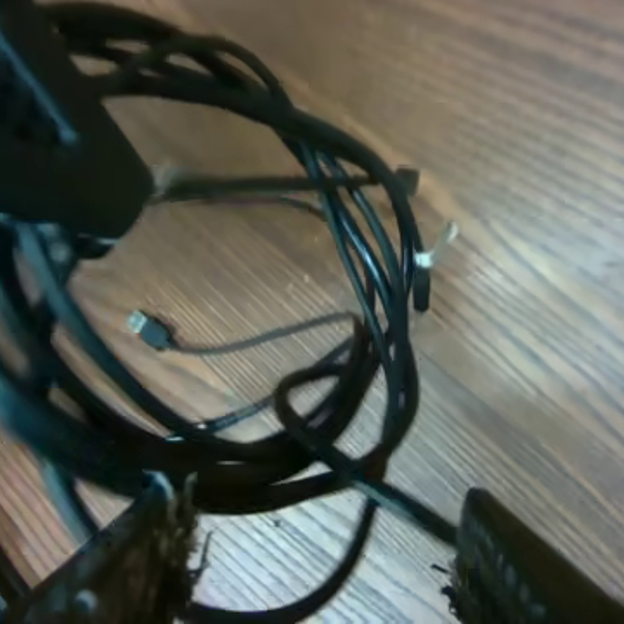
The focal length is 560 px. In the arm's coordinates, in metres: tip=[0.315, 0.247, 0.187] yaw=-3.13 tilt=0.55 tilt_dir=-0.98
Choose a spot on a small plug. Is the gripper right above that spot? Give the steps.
Small plug: at (149, 328)
Where the gripper would land: (460, 390)
Gap right in the image ~ -0.189 m
Gap up in the image ~ 0.029 m
Image right, in the arm's axes = (cos(yaw), sin(yaw)) = (cos(-3.13), sin(-3.13)) = (-1.000, -0.012)
Image up, in the arm's axes = (-sin(yaw), cos(yaw)) = (0.012, -1.000)
Move = gap right * image right + gap up * image up = -0.189 * (-1.000, -0.012) + 0.029 * (0.012, -1.000) = (0.189, -0.027) m
Target = tip + move = (0.315, 0.247) + (0.189, -0.027) = (0.504, 0.220) m
Length of the move = sqrt(0.189**2 + (-0.027)**2) = 0.191 m
Lined up (within 0.02 m)? 0.191 >= 0.02, so no
